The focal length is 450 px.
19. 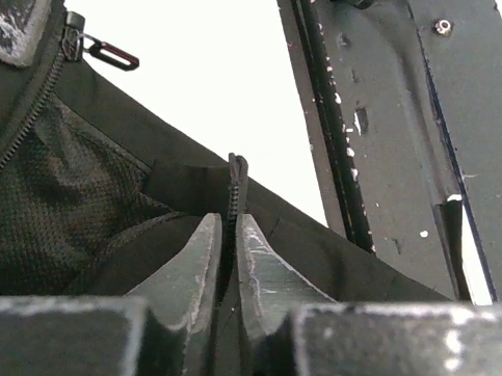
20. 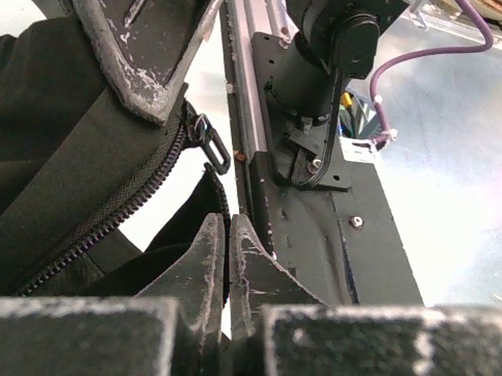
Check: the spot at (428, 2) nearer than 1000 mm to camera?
Yes
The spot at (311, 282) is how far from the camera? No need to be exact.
320 mm
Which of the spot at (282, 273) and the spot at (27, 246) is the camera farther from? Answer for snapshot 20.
The spot at (27, 246)
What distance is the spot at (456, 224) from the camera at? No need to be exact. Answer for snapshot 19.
257 mm
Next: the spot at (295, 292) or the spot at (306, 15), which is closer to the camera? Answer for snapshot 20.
The spot at (295, 292)
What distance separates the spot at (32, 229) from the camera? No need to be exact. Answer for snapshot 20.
116 mm
